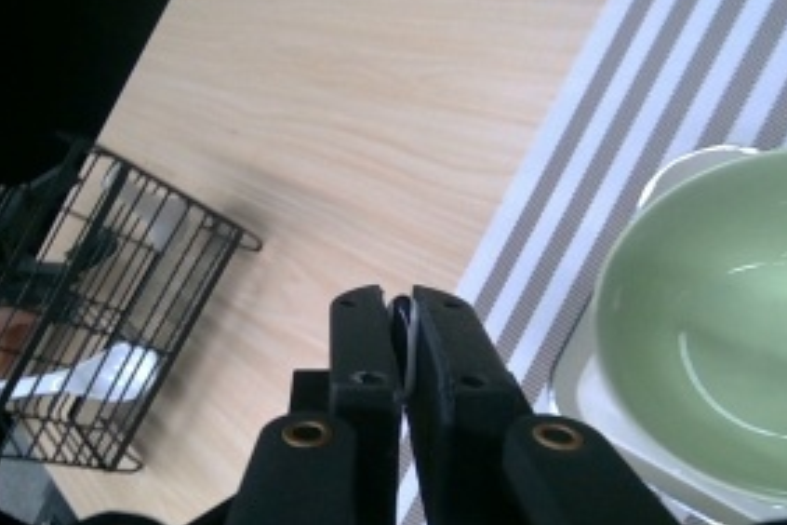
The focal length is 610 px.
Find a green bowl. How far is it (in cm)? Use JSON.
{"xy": [777, 333], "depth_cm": 24.3}
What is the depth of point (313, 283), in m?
0.418
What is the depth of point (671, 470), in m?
0.259
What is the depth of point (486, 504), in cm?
7.8
